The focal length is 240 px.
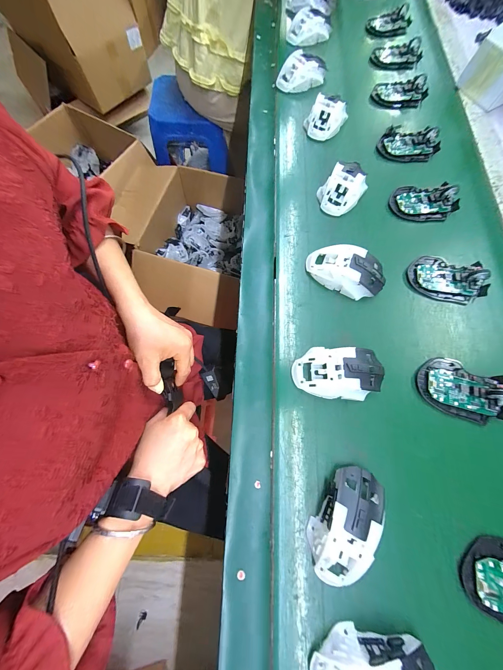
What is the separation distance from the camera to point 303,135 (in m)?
0.459

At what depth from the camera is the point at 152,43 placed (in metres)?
1.654

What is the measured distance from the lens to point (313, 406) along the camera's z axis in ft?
1.049

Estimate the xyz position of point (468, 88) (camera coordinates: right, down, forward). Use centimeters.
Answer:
(45.9, -52.2, 51.2)

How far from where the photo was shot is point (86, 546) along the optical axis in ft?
0.807

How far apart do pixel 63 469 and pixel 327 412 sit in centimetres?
27.3

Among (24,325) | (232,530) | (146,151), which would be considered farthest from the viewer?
(146,151)

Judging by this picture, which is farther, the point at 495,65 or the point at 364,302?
the point at 495,65

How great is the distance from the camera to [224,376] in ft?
1.585

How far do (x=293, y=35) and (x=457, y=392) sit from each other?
2.641ft

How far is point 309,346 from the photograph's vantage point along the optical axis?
1.114 feet

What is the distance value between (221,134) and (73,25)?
73.6 centimetres

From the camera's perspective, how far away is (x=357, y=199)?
40.7cm

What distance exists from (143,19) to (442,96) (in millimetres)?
2171

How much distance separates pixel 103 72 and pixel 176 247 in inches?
37.99

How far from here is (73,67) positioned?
1.075 metres

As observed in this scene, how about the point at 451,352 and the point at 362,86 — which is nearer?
the point at 451,352

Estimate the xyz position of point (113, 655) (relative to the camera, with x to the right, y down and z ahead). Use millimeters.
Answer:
(-435, 1012, 777)

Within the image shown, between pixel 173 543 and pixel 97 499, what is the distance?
88.7cm

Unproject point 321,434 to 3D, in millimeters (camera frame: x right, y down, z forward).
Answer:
(89, 125, 310)

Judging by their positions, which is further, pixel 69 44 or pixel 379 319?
pixel 69 44

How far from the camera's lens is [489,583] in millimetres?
263

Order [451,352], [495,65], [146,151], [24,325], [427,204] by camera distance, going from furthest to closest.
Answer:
[146,151]
[495,65]
[427,204]
[451,352]
[24,325]
